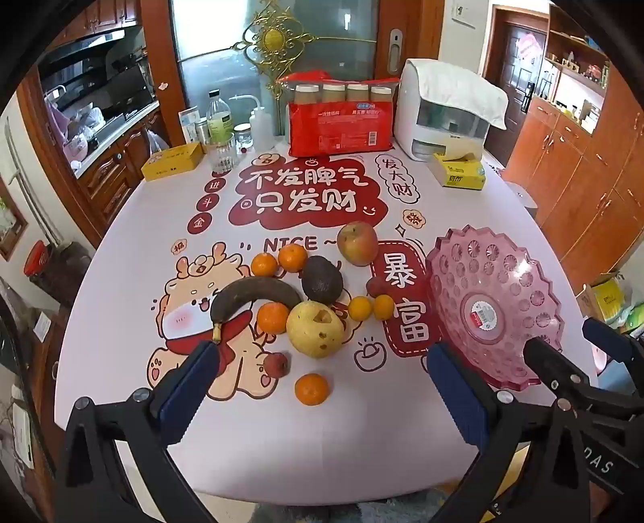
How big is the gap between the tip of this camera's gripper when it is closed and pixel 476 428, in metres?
0.091

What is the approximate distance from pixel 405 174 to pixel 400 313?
390 mm

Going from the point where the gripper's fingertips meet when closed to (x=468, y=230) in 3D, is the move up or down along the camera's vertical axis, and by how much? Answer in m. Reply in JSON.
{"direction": "up", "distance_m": 0.107}

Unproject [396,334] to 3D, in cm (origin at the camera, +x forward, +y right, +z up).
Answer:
(33.1, 10.7, -8.6)

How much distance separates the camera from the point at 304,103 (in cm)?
48.3

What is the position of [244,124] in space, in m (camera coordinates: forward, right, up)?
(0.618, -0.227, 0.445)

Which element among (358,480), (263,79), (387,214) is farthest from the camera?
(263,79)

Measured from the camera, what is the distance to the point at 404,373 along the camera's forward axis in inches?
11.74

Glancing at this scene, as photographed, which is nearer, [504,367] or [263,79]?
[504,367]

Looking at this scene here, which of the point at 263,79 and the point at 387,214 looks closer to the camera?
the point at 387,214

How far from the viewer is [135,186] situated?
1.316 metres

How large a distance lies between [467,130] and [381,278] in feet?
1.715

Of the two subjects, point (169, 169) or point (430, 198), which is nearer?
point (430, 198)

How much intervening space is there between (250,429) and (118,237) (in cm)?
52.9

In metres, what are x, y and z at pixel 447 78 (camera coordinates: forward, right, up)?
(0.399, 0.308, 0.471)

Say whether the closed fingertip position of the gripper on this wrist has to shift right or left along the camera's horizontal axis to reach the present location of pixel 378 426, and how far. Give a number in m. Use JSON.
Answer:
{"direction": "right", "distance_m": 0.073}

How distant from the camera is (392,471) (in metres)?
0.221

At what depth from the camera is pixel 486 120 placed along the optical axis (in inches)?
17.75

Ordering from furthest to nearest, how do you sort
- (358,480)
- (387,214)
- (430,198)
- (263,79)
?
(263,79), (430,198), (387,214), (358,480)

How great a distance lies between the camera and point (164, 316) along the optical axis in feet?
1.117

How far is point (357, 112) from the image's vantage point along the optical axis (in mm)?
520

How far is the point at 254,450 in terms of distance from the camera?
0.783ft

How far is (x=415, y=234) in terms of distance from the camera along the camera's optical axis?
1.458ft

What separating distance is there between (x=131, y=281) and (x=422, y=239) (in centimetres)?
56.6

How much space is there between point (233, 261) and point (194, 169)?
1.303ft

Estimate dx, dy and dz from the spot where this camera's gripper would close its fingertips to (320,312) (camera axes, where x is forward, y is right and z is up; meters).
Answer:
(0.168, 0.000, -0.013)

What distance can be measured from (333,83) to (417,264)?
474 millimetres
